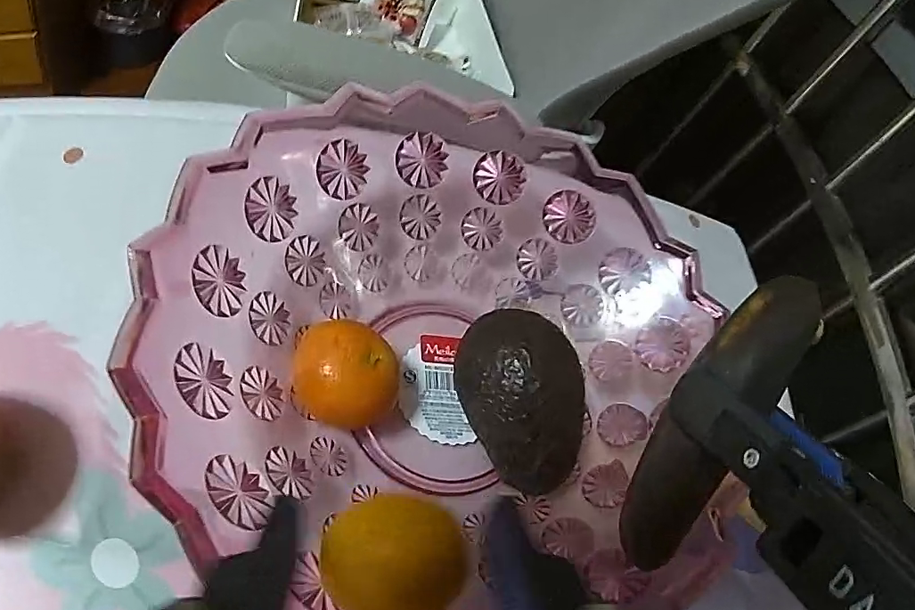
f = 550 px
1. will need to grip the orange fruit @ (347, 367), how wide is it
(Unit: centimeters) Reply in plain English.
4.3 centimeters wide.
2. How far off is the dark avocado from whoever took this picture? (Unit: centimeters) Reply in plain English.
About 22.0 centimeters.
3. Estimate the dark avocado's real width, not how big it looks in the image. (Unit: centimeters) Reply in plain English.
Around 5.1 centimeters, I'd say.
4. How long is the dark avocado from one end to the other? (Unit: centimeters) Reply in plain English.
Maybe 8.0 centimeters.
